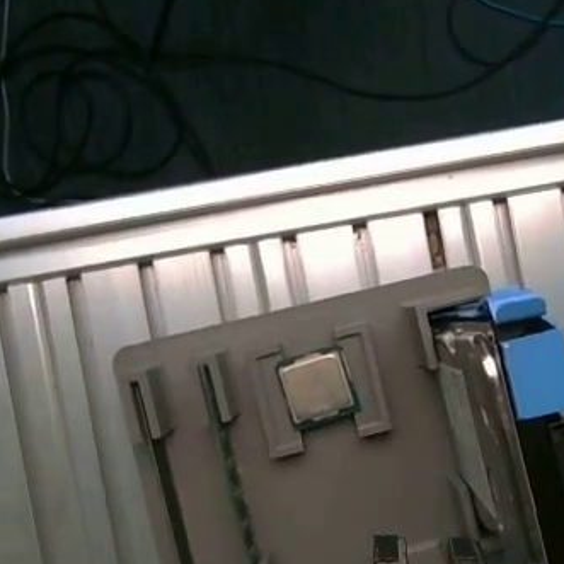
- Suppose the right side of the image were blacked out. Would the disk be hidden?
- Yes
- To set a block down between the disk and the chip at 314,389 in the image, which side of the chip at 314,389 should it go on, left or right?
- Right
